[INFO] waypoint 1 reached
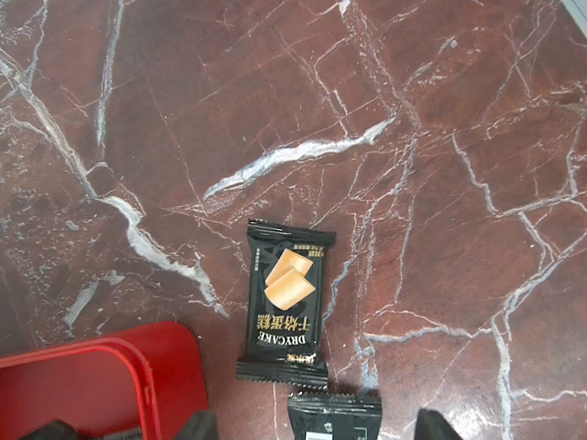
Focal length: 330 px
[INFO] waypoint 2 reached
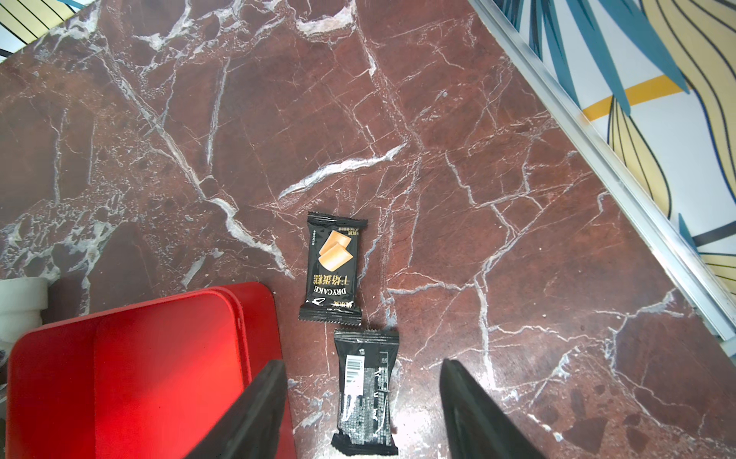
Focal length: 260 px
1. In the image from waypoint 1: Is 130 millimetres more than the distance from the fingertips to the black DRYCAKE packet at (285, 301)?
yes
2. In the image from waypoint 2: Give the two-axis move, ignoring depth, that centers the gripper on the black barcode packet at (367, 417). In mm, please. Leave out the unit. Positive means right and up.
[+3, -129]
